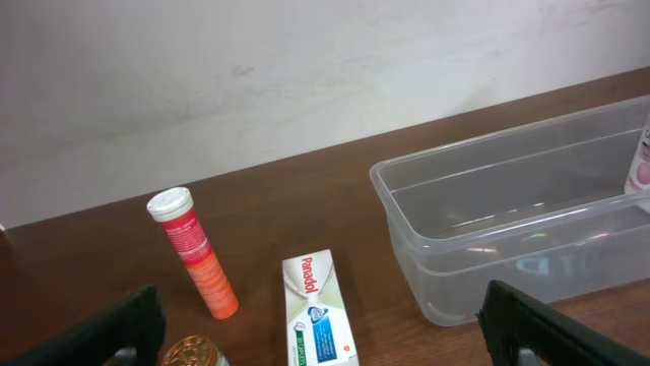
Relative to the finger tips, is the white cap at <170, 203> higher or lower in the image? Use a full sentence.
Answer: In the image, the white cap at <170, 203> appears higher than the finger tips.
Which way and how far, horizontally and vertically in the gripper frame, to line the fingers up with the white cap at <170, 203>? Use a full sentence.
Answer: The alignment correction needed for the white cap at <170, 203> in the gripper's own frame is 0.119 m to the left and 0.053 m down.
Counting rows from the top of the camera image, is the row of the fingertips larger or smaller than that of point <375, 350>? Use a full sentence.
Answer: The row number is smaller for the fingertips.
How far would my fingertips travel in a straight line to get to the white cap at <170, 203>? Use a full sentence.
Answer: The distance separating the white cap at <170, 203> from the fingertips is 0.198 m.
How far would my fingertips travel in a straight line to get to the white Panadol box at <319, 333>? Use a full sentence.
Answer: The distance separating the white Panadol box at <319, 333> from the fingertips is 0.180 m.
